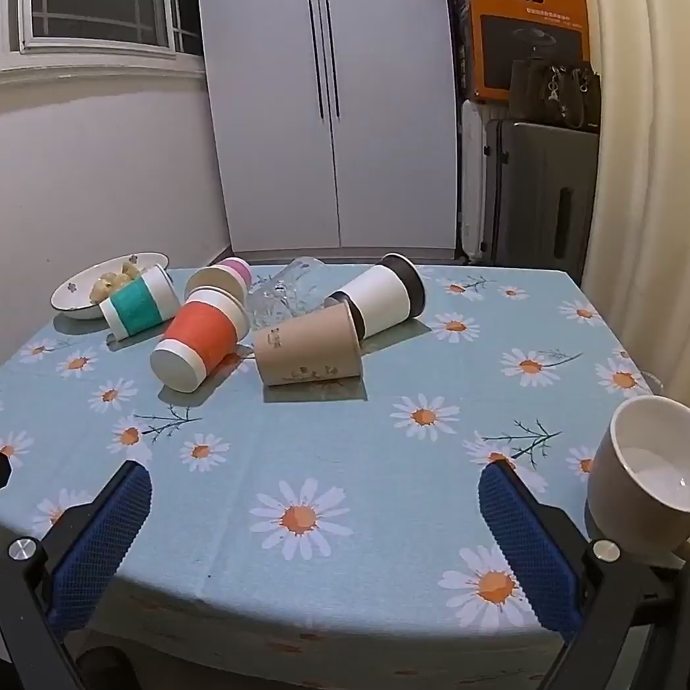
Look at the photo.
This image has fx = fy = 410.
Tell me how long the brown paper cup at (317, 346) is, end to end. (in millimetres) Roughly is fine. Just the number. 88
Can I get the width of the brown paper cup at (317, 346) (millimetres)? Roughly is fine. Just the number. 55
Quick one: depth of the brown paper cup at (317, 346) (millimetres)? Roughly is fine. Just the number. 336
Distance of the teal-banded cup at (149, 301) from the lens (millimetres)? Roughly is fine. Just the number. 459
